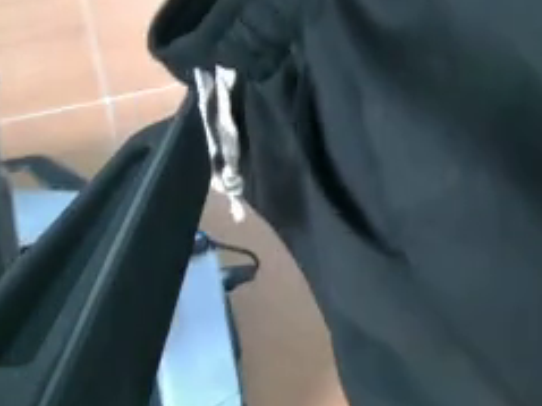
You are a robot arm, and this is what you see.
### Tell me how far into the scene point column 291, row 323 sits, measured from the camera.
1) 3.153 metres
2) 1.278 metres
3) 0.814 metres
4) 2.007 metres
2

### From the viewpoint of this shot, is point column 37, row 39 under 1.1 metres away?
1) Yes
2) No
2

